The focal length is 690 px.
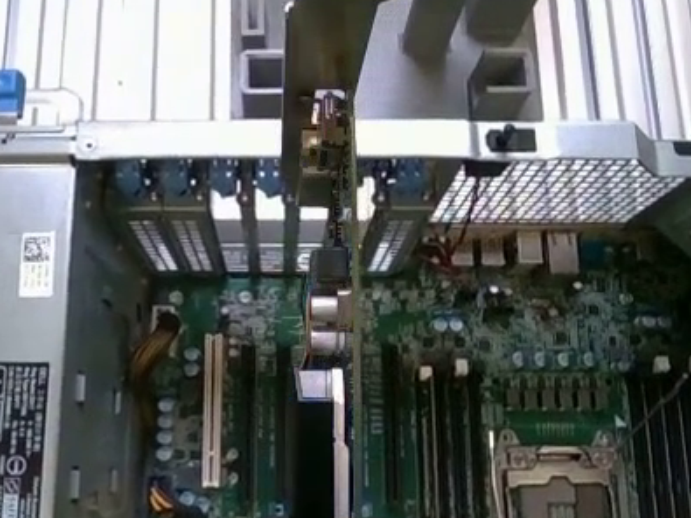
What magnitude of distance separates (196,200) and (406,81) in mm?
223

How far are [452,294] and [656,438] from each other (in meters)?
0.142

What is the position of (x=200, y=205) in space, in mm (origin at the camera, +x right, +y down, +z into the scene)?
(-65, -24, 307)

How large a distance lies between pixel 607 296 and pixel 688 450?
9.8cm

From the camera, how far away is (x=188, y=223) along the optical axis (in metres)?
0.322

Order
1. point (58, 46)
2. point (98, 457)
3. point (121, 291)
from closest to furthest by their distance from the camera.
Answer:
point (98, 457)
point (121, 291)
point (58, 46)

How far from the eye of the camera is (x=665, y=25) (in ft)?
1.701

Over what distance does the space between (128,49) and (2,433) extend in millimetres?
313

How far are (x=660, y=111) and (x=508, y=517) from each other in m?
0.293

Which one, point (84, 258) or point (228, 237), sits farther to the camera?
point (228, 237)

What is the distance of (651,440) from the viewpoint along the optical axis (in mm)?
405

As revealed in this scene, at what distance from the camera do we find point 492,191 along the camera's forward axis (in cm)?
35.0

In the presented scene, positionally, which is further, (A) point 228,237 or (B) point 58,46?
(B) point 58,46

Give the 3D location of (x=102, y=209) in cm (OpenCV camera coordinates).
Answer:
(-10.9, -2.2, 30.2)

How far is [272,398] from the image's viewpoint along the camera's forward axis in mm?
390

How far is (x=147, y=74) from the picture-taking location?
46.8 cm

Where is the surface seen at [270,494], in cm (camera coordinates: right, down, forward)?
(-4.2, 13.1, 37.2)

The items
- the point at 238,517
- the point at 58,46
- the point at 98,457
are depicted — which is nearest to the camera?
the point at 98,457

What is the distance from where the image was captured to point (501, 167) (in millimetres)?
295

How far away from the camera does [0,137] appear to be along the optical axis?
0.876ft

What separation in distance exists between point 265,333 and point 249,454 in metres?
0.071

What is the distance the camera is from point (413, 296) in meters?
0.417

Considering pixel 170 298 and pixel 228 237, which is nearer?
pixel 228 237
